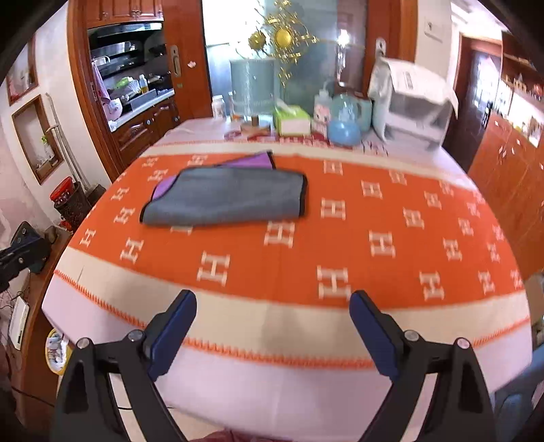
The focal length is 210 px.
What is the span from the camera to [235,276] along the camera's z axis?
0.286m

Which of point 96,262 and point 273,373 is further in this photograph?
point 96,262

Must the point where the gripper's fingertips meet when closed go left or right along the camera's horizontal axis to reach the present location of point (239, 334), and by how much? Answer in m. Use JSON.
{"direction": "left", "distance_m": 0.043}

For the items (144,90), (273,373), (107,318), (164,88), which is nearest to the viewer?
(273,373)

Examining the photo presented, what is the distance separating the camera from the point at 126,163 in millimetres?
1199

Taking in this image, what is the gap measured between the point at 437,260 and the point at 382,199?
17.3cm

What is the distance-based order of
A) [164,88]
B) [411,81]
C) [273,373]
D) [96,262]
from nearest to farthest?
[273,373]
[96,262]
[411,81]
[164,88]

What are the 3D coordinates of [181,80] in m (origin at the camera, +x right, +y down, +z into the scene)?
(-0.397, -0.665, 0.652)

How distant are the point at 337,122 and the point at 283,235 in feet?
1.310

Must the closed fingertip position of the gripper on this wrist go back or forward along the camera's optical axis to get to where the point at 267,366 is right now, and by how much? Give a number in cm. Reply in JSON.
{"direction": "forward", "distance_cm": 7.8}

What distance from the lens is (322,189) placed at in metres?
0.408

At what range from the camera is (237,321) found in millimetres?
245

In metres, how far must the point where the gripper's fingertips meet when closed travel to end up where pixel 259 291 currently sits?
0.149

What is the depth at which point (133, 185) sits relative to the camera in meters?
0.454

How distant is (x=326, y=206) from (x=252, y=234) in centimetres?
14.8

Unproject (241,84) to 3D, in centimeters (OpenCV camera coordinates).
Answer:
(-9.1, -42.7, 47.8)

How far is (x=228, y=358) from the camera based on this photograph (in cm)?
21.3

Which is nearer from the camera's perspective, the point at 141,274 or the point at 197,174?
the point at 141,274

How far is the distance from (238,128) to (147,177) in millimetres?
348

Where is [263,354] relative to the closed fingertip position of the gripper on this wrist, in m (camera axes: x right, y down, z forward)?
(-0.012, 0.106, 0.088)

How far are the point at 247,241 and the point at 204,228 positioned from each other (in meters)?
0.084

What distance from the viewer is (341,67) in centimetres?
55.6

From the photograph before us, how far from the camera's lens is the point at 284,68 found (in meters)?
0.595

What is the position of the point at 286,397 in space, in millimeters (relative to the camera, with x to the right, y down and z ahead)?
(16, 185, 182)

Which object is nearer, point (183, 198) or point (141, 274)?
point (141, 274)

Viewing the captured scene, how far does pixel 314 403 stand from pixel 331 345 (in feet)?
0.251

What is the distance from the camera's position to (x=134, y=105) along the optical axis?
44.88 inches
